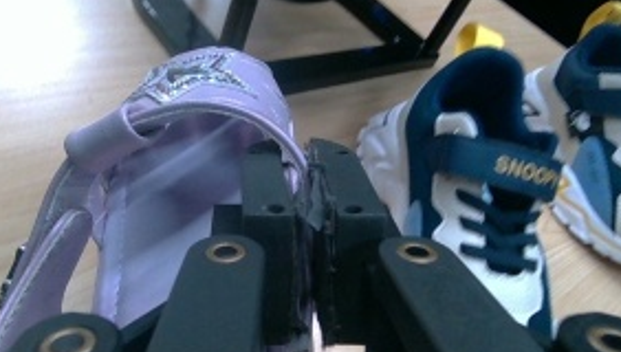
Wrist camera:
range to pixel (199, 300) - 64 mm
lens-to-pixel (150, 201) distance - 131 mm
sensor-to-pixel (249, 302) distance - 65 mm
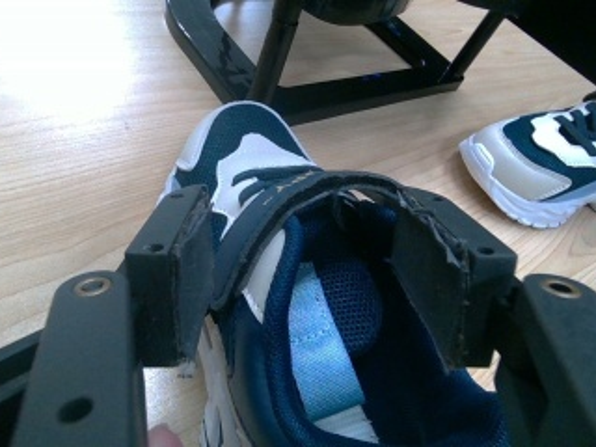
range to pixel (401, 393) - 124 mm
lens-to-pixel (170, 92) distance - 276 mm
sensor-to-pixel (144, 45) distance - 297 mm
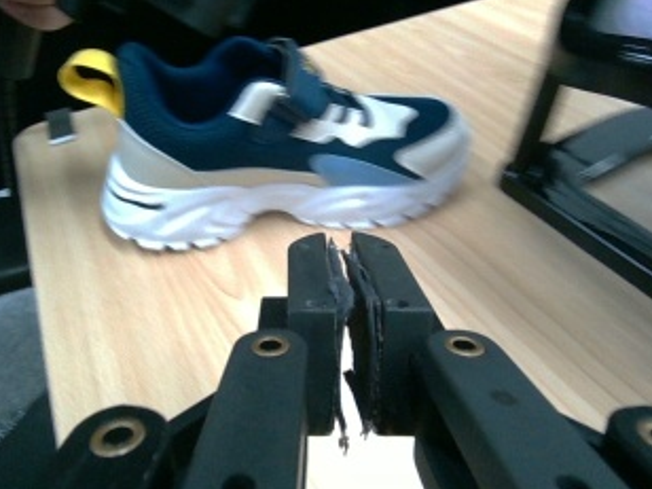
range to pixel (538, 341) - 225 mm
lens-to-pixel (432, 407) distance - 68 mm
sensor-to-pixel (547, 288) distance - 247 mm
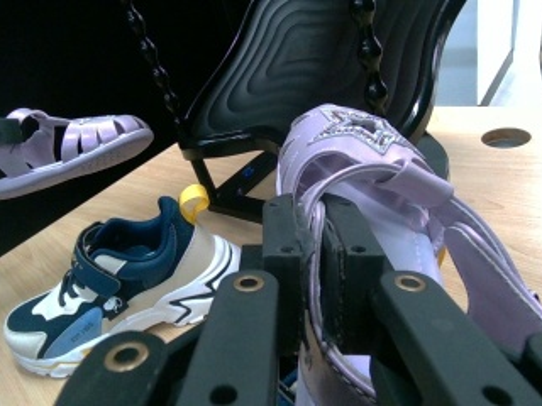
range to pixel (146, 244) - 347 mm
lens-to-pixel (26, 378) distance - 334 mm
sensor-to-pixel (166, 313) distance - 322 mm
